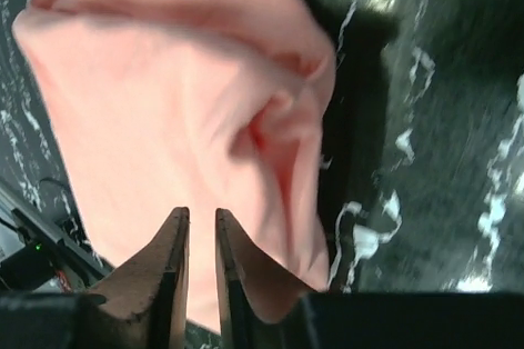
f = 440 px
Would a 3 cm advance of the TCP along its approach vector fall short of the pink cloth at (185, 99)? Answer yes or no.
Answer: Yes.
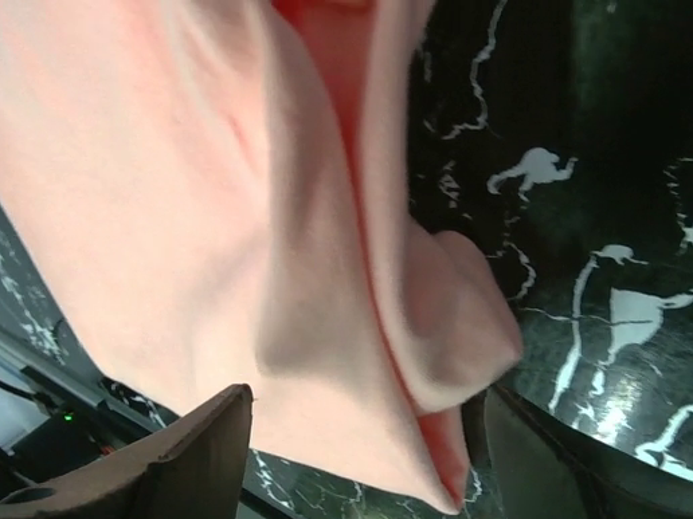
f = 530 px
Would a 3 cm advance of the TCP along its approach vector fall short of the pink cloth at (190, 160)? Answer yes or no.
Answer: Yes.
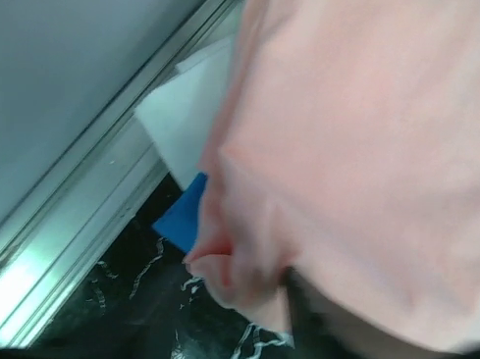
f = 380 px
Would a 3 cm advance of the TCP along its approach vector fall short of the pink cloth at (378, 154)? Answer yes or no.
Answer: Yes.
